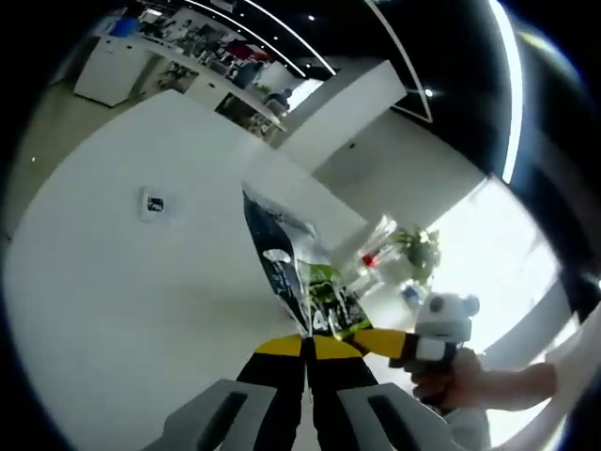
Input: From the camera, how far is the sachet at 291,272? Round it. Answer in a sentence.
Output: The estimated depth of the sachet at 291,272 from the camera is 12 cm.
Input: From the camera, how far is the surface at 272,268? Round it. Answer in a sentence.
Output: The estimated depth of the surface at 272,268 from the camera is 12 cm.
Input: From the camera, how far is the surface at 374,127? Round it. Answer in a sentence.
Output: The estimated depth of the surface at 374,127 from the camera is 292 cm.
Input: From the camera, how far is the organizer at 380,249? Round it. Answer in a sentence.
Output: The estimated depth of the organizer at 380,249 from the camera is 27 cm.
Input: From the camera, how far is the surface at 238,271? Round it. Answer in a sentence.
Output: The estimated depth of the surface at 238,271 from the camera is 25 cm.
